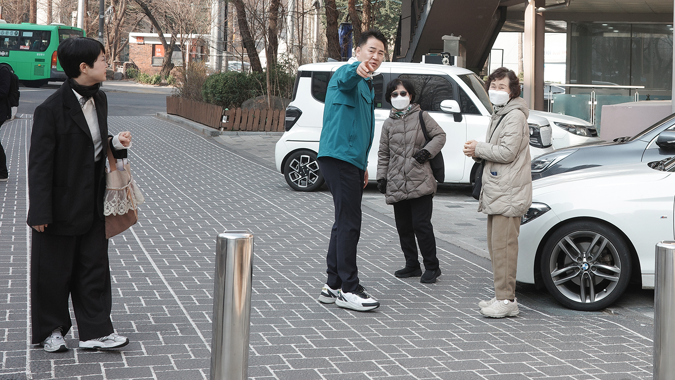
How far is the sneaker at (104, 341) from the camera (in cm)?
620.0
